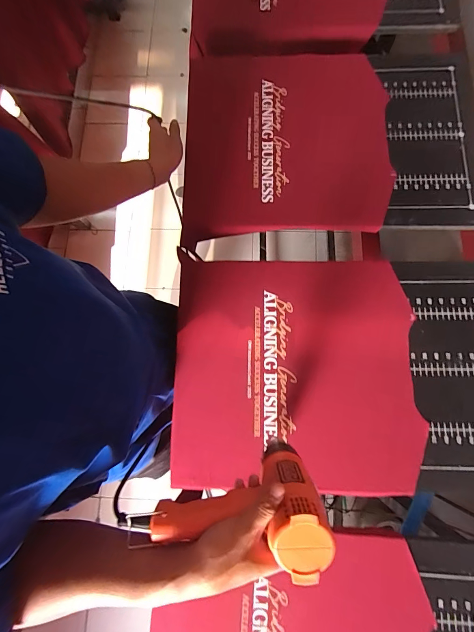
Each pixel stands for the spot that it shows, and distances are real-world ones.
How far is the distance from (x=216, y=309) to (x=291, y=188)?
296 mm

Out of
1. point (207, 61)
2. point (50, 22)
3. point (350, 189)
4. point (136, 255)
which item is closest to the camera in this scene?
point (350, 189)

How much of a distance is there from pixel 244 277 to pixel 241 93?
442 millimetres

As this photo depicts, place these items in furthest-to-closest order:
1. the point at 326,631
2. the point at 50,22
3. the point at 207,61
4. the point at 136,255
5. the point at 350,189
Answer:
the point at 136,255 > the point at 50,22 > the point at 207,61 > the point at 350,189 > the point at 326,631

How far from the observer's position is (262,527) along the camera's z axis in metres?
0.318

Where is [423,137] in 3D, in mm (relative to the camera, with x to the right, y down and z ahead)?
(391, -375, 668)

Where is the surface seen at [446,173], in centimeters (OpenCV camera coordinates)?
(41.9, -28.5, 63.5)

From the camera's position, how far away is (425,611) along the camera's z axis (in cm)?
48.2

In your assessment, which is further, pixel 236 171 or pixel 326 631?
pixel 236 171

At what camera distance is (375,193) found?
0.635 m

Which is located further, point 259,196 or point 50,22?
point 50,22

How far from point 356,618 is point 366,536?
0.113 metres

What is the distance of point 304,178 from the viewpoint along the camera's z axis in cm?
65.6

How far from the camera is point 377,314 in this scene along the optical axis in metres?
0.574

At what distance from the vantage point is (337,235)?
5.187ft

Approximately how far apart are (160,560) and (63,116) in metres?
1.401

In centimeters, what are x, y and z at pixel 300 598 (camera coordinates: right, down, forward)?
(9.9, 44.3, 49.8)

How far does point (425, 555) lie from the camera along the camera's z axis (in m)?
0.502

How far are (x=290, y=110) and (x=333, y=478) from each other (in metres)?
0.737

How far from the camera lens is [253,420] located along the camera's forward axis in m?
0.553

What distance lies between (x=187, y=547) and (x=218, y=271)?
429 mm

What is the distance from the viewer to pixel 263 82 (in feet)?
2.289

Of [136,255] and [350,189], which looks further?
[136,255]
